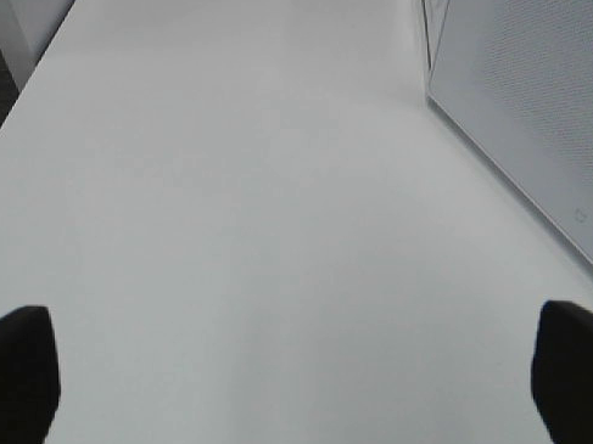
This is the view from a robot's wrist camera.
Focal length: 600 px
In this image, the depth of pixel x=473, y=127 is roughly 46.6 cm.
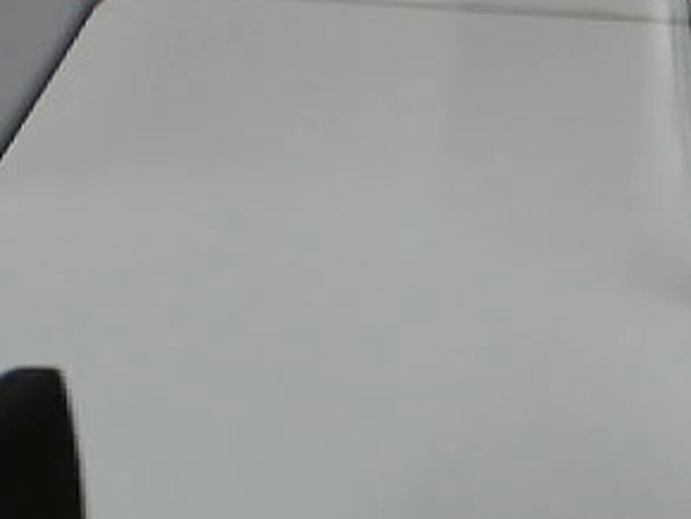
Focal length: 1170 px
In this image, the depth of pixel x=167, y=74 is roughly 65.6 cm.
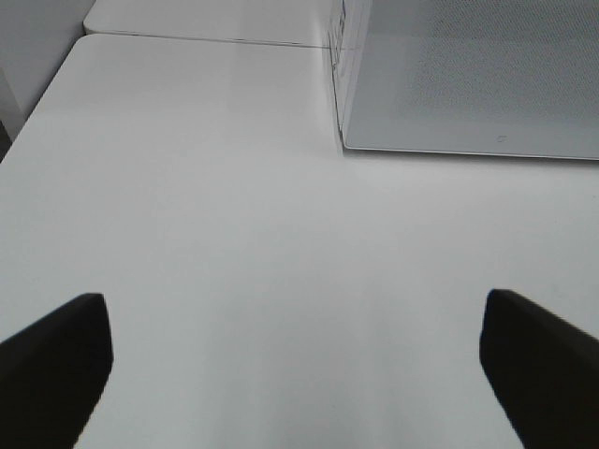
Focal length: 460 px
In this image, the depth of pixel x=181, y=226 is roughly 40.9 cm.
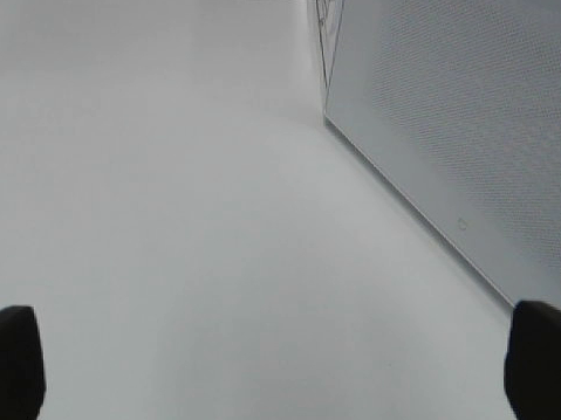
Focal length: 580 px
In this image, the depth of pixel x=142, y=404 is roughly 32.4 cm.
